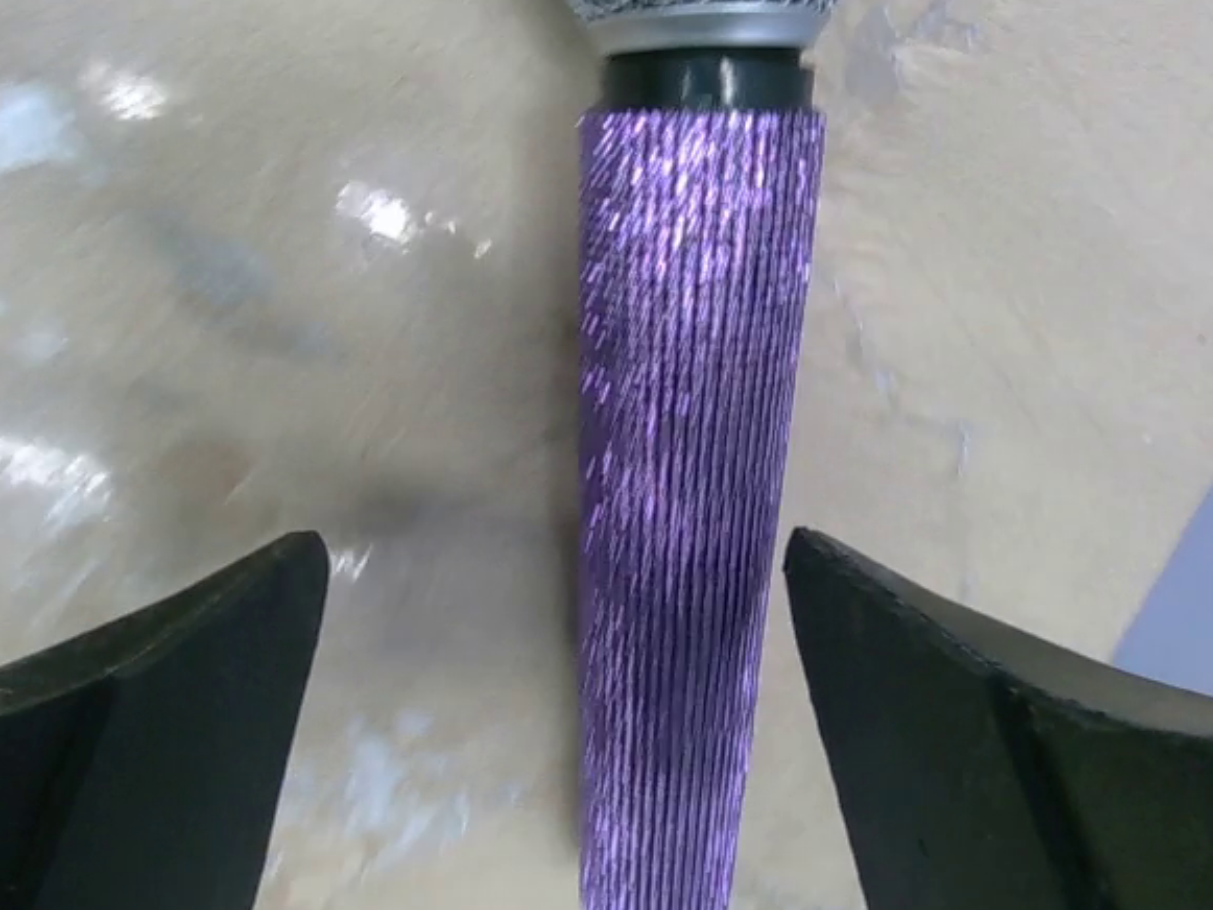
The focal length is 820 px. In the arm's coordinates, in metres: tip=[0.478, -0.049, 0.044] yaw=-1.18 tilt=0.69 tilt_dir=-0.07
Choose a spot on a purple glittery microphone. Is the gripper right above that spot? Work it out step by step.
Purple glittery microphone: at (704, 130)
Spot straight below the gripper: (514, 508)
Error right in the picture: about 0.015 m
Error up in the picture: about 0.071 m
Picture right, in the arm's axes = (cos(yaw), sin(yaw)) = (cos(-1.18), sin(-1.18)) = (0.381, -0.925)
Picture up, in the arm's axes = (-sin(yaw), cos(yaw)) = (0.925, 0.381)
Move = error right * picture right + error up * picture up = 0.015 * (0.381, -0.925) + 0.071 * (0.925, 0.381) = (0.071, 0.013) m
New position = tip + move = (0.478, -0.049) + (0.071, 0.013) = (0.549, -0.036) m
Distance to move = sqrt(0.071^2 + 0.013^2) = 0.072 m
Lined up (within 0.02 m)? 0.072 >= 0.02, so no
